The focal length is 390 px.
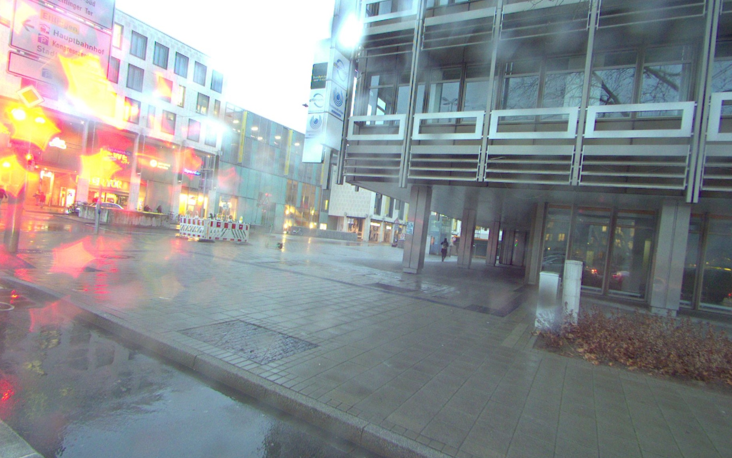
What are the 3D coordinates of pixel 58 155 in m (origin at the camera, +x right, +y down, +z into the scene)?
(-32.28, -7.39, 41.42)

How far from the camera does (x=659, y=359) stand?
18.2ft

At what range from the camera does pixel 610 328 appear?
677cm

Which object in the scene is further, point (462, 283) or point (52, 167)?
point (52, 167)

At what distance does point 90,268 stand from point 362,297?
5858mm

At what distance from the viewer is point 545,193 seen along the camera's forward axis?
490 inches

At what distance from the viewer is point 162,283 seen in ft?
24.7

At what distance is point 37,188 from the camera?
45365 millimetres

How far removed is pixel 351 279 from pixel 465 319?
4468mm

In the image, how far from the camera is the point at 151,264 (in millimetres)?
9904

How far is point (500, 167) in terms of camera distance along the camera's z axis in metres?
12.5

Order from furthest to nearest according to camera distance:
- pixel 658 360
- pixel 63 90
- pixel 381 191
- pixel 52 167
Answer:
pixel 52 167 > pixel 381 191 > pixel 63 90 > pixel 658 360

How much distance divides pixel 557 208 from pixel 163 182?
49598mm

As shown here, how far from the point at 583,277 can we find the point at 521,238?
2844 centimetres

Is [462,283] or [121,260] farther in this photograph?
[462,283]

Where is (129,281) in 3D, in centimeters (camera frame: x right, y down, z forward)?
(-448, 96, 741)

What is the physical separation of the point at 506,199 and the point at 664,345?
33.1 ft

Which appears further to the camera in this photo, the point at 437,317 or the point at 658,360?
the point at 437,317

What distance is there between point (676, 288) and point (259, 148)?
6072cm

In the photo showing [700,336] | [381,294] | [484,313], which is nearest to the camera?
[700,336]

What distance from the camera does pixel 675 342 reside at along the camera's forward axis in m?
5.81

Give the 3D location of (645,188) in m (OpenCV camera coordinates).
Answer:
(6.97, -0.97, 9.83)

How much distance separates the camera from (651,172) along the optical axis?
34.9 ft
